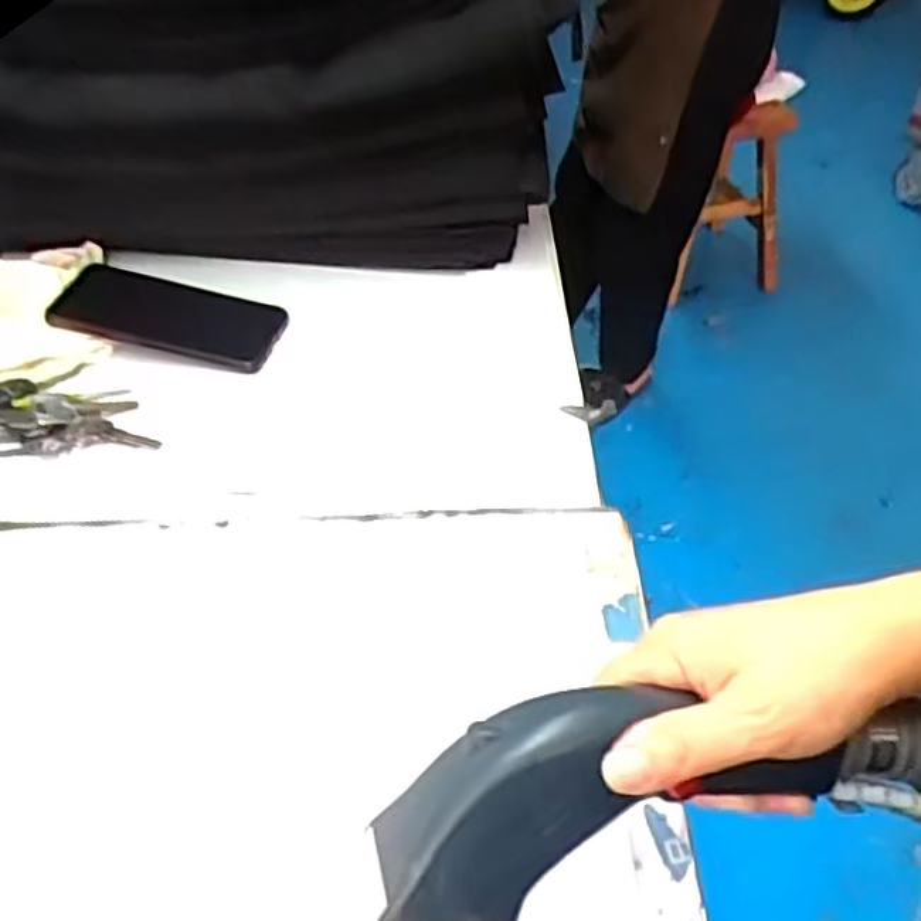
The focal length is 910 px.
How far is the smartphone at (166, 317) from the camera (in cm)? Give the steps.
Edge pixels: (62, 291), (276, 343)
Physical span across the view ~ 16.6 cm
Span in pixels = sqrt((276 - 62)**2 + (343 - 291)**2) = 220 px
Distance = focal length * physical span / span in pixels = 910 * 16.6 / 220 = 68.7 cm
